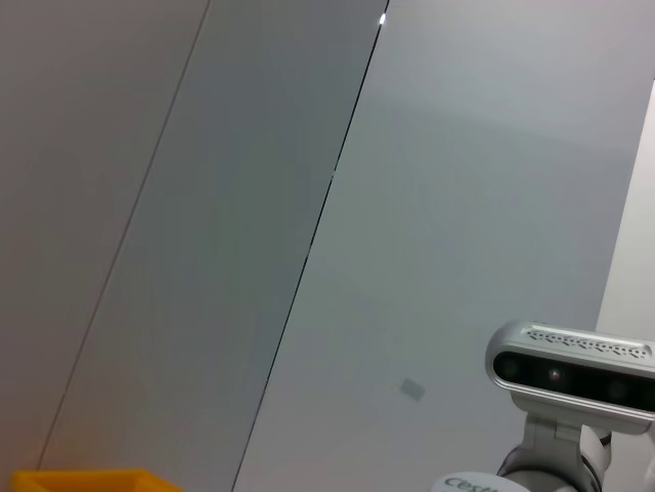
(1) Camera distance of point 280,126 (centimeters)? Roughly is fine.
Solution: Maybe 74 centimeters.
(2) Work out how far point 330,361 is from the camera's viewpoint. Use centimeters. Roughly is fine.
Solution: Looks like 87 centimeters.
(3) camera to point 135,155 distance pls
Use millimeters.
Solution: 523 millimeters.
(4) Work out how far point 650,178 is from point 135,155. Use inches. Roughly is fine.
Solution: I get 94 inches.
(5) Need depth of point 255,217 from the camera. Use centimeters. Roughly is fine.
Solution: Maybe 74 centimeters.
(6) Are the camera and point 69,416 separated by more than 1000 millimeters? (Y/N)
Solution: N
